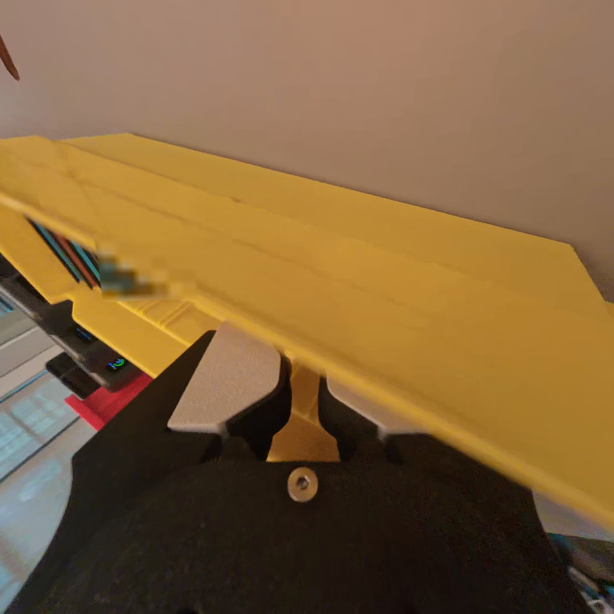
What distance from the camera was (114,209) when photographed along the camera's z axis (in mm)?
86

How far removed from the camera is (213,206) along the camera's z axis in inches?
3.80

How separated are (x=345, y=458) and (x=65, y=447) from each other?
3960mm

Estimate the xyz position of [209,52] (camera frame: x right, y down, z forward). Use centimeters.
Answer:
(-4.6, -12.1, 12.3)

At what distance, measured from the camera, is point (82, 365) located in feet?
1.064

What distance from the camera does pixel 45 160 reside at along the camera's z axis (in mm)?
118

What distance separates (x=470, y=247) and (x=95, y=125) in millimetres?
279

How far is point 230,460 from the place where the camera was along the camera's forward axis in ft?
0.179

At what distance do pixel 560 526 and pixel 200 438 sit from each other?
0.980 ft

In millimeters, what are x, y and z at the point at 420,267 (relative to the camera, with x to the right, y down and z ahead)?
(33, -12, 76)

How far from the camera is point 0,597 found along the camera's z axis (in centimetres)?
213.2

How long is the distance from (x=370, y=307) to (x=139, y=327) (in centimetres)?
16.6

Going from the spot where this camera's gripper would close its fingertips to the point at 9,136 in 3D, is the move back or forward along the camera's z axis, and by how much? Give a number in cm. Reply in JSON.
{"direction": "forward", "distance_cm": 15.6}

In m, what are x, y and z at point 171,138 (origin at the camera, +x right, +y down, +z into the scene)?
(-0.089, -0.111, 0.170)

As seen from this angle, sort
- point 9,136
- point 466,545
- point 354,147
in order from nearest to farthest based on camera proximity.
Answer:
point 466,545, point 354,147, point 9,136

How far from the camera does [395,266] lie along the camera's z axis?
0.075 meters

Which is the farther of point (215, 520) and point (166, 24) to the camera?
point (166, 24)

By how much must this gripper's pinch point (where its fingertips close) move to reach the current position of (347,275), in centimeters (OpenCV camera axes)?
(1.2, 0.1, -7.3)

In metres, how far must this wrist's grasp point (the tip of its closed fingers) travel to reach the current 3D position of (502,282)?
0.090

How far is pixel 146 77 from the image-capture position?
15.1 cm

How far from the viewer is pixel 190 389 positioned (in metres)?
0.071

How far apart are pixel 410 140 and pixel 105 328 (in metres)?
0.202

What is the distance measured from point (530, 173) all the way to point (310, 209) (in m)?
0.078

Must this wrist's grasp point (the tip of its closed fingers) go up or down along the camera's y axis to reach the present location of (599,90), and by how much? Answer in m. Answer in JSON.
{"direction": "up", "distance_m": 0.052}

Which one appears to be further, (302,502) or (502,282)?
(502,282)

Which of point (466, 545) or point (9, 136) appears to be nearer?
point (466, 545)

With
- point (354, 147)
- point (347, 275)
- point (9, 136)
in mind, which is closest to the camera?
point (347, 275)
